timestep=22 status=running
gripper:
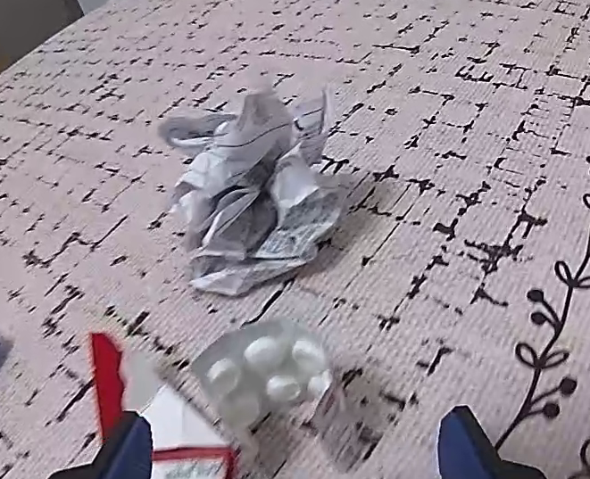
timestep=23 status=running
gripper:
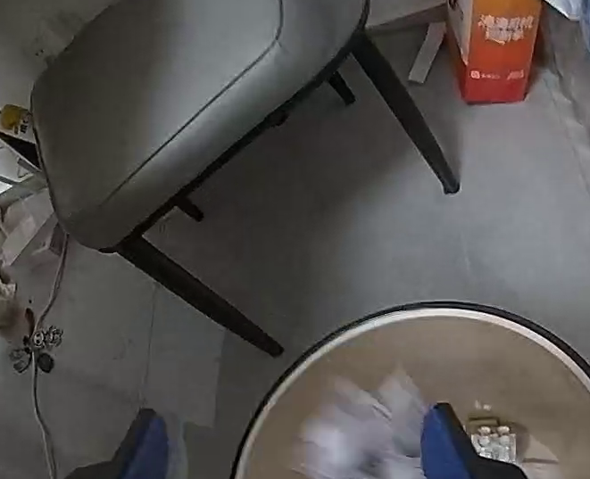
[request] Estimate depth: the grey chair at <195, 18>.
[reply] The distance from the camera to the grey chair at <195, 18> is 60.4 cm.
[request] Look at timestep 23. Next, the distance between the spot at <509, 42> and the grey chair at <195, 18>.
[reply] The Euclidean distance from the spot at <509, 42> to the grey chair at <195, 18> measures 48.0 cm.
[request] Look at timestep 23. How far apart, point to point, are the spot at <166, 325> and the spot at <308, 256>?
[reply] As the crow flies, the spot at <166, 325> to the spot at <308, 256> is 30.7 cm.
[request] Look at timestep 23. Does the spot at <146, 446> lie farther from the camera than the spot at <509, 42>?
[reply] Nope.
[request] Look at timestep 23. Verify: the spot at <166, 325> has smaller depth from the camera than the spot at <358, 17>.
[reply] Nope.
